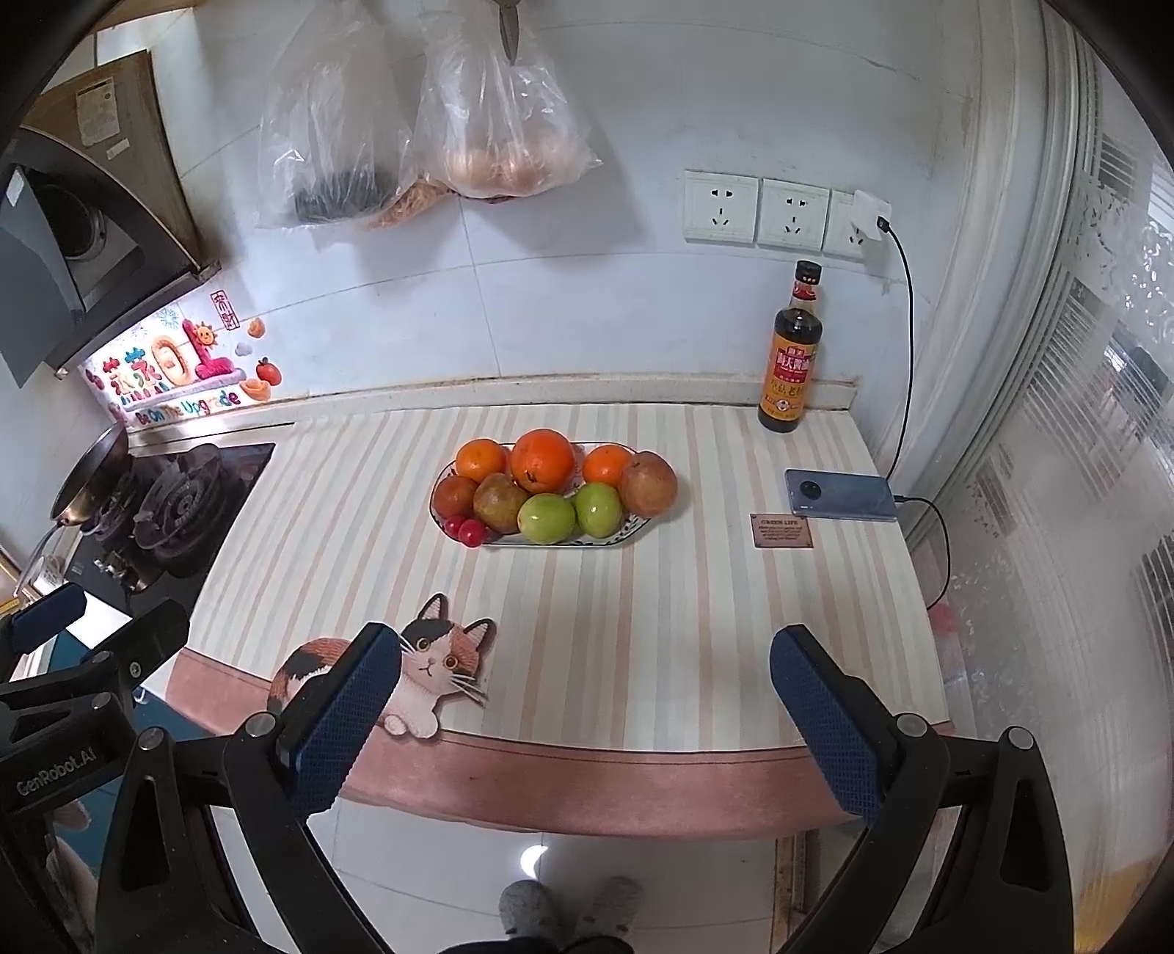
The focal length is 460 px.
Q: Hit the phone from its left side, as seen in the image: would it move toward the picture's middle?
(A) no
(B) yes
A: A
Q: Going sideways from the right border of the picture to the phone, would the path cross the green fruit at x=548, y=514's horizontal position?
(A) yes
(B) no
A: B
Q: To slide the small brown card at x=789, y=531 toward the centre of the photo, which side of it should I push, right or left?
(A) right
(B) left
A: A
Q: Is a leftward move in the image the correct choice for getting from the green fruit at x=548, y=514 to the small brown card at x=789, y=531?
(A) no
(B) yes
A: A
